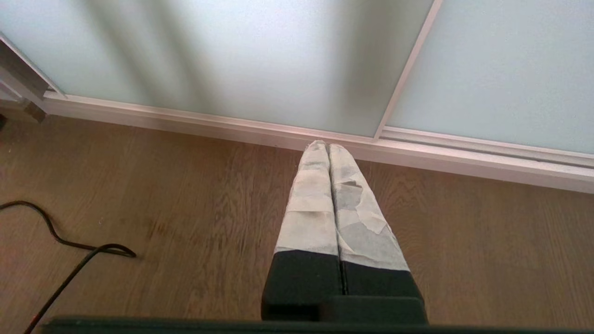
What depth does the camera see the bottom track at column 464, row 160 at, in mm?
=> 717 millimeters.
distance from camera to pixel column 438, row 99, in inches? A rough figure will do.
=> Maybe 23 inches.
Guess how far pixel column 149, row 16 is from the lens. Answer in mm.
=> Looks like 502 millimeters.
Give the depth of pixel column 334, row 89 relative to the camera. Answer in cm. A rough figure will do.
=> Pixel column 334, row 89 sits about 60 centimeters away.
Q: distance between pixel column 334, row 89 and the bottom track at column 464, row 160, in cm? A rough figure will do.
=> About 38 centimeters.
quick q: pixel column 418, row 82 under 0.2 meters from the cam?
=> No
